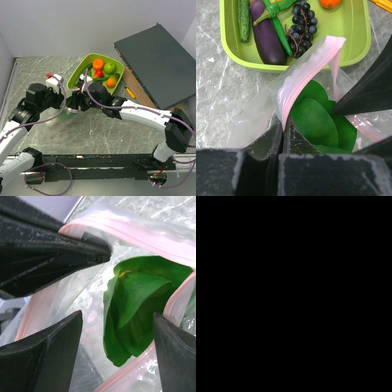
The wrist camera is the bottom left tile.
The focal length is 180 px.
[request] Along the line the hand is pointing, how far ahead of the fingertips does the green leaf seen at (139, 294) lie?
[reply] 1.4 cm.
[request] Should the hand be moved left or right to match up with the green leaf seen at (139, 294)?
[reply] Right.
